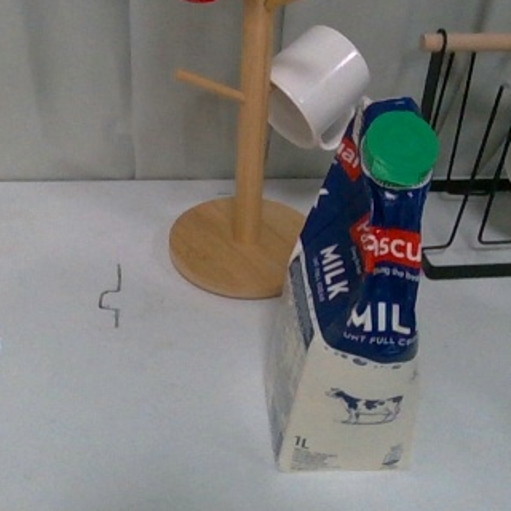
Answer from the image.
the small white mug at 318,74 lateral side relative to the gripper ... right
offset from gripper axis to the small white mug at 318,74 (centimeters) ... right by 8.3, down by 9.0
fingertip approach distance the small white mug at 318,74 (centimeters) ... 34.6
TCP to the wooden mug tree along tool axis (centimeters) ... 34.4
